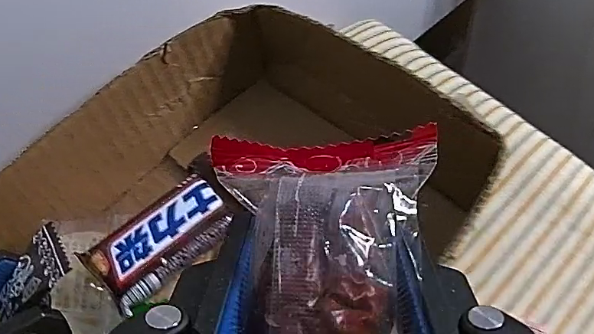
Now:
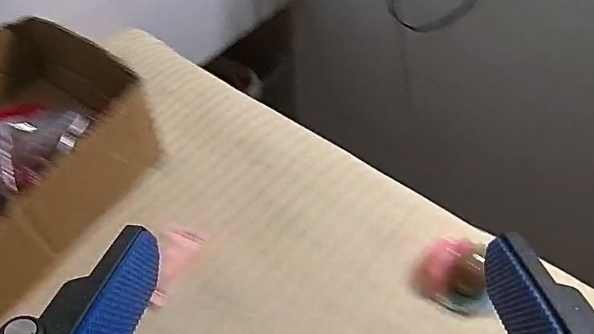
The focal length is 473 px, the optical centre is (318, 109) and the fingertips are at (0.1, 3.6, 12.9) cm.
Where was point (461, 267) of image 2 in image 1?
out of view
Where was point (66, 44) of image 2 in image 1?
[330, 50]
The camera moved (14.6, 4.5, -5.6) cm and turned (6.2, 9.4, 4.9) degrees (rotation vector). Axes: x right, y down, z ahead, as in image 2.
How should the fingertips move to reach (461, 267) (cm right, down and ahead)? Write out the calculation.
In image 1: out of view, so can't triangulate
Depth: about 22.0 cm
Right of the camera: about 7.2 cm
Down from the camera: about 7.9 cm
From the fingertips = (right, down, depth) - fingertips = (7.2, 7.9, 22.0) - (0.1, 3.6, 12.9) = (7.1, 4.3, 9.1) cm
Would the fingertips close on that exact spot? no
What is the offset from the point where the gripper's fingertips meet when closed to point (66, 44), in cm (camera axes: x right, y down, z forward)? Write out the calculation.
In image 1: (330, 50)
Lens distortion: too large to triangulate
Depth: about 29.3 cm
Right of the camera: about -17.5 cm
Down from the camera: about -4.6 cm
From the fingertips = (right, down, depth) - fingertips = (-17.5, -4.6, 29.3) - (0.1, 3.6, 12.9) = (-17.6, -8.2, 16.4) cm
Would the fingertips close on that exact spot? no
